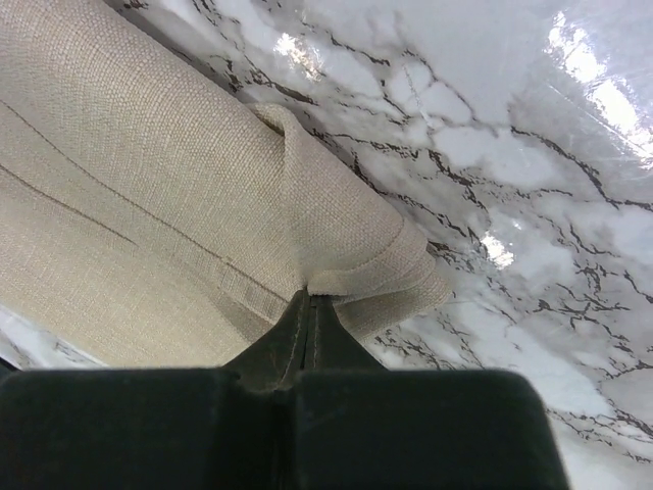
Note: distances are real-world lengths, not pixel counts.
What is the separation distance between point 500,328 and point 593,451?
8.0 cm

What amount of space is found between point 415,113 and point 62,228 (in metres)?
0.154

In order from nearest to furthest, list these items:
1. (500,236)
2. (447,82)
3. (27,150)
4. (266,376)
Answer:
(266,376) < (447,82) < (500,236) < (27,150)

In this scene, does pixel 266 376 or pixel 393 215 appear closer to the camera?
pixel 266 376

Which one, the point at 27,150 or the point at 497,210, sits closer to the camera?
the point at 497,210

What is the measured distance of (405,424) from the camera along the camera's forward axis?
0.102ft

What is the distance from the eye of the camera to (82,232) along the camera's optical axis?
0.554ft

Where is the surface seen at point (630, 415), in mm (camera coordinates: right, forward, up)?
(114, 151, -64)

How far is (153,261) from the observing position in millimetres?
166

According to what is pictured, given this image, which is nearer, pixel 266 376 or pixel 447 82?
pixel 266 376

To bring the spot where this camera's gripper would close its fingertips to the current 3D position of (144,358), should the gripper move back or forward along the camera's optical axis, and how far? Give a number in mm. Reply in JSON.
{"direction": "forward", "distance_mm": 61}

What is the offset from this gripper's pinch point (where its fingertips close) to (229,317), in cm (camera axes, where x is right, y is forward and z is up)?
(-3.7, 2.1, -1.0)

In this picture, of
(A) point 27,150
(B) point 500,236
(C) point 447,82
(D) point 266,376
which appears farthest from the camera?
(A) point 27,150

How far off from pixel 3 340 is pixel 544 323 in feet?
1.056

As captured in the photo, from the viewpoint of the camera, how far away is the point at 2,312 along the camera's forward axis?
243mm

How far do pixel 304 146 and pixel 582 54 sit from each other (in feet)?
0.230

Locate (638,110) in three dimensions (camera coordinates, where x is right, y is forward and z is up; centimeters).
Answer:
(7.4, 9.5, 3.3)

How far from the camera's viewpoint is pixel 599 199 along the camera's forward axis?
0.109 m

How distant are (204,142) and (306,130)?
0.030m

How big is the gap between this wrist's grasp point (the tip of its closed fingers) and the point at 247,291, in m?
0.026

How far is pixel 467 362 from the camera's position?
158mm

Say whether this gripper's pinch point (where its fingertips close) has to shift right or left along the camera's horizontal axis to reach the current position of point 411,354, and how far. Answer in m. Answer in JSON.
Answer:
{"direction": "right", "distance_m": 0.040}

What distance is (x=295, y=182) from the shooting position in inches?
4.29

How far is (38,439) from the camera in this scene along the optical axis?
0.100ft

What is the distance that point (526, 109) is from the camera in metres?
0.102

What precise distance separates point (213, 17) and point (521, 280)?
0.122 m

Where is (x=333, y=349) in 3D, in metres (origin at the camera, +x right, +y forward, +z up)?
(0.001, 0.089, -0.023)
